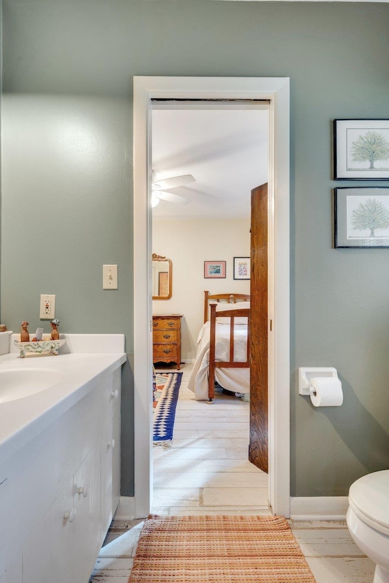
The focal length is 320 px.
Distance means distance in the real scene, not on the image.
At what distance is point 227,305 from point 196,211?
159 cm

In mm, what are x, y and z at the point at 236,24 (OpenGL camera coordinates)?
(208, 1315, -1566)

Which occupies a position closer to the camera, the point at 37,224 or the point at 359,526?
the point at 359,526

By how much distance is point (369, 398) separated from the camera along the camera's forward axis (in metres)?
1.61

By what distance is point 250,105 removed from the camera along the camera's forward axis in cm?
163

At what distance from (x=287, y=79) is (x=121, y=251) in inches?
46.1

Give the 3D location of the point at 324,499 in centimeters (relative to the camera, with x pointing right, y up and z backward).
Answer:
(65, -104, -158)

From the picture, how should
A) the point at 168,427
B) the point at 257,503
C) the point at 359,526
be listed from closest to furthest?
1. the point at 359,526
2. the point at 257,503
3. the point at 168,427

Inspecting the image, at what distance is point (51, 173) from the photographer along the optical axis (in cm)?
159

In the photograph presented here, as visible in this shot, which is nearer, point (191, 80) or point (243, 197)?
point (191, 80)

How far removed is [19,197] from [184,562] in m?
1.81

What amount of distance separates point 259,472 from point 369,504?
3.45 ft

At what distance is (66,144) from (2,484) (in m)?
1.50

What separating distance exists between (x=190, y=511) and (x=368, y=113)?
221 centimetres

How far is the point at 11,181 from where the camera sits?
1587 millimetres

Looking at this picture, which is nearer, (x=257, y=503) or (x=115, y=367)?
(x=115, y=367)

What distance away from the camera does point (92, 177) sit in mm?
1582

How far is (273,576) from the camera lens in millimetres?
1245

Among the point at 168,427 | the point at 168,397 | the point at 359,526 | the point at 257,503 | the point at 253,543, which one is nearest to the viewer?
the point at 359,526

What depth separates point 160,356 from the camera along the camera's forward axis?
487 centimetres

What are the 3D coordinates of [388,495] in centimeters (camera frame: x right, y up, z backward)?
(67, -71, -110)

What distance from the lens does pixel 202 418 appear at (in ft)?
9.37

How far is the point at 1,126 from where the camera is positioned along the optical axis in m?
1.59
